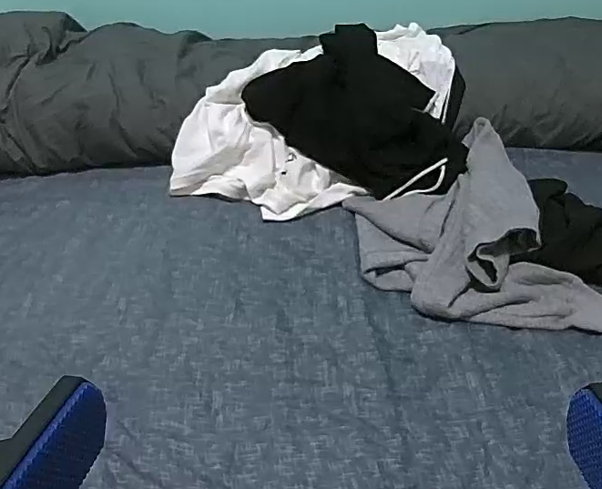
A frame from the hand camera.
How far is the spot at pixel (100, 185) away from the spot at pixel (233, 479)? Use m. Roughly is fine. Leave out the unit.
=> 0.60
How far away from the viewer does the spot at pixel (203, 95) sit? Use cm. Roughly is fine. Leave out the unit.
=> 94
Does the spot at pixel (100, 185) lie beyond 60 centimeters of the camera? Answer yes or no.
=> yes
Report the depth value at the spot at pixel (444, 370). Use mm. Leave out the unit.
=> 609
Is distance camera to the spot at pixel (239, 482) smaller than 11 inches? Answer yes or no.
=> no
